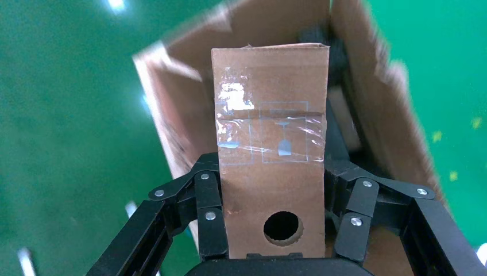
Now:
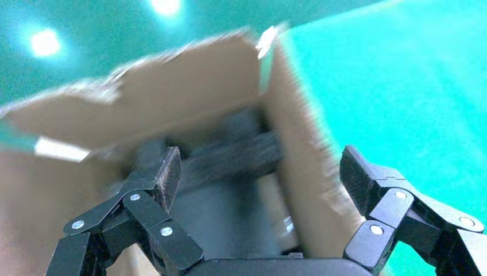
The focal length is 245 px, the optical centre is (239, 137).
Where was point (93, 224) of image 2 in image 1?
on the gripper
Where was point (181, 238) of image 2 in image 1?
on the gripper
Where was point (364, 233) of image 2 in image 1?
on the gripper
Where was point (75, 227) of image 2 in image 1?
on the gripper
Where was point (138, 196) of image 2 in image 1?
on the gripper
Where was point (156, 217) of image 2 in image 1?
on the gripper
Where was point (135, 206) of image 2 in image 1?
on the gripper
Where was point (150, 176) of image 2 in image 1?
on the gripper
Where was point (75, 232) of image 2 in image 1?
on the gripper
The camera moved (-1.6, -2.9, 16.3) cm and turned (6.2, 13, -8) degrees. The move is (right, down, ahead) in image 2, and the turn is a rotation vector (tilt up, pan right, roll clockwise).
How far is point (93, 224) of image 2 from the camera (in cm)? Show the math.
In image 1: it moves with the camera, so can't triangulate
Depth ~ 9.4 cm
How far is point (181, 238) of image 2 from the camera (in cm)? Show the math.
In image 1: it moves with the camera, so can't triangulate
Depth ~ 8.3 cm
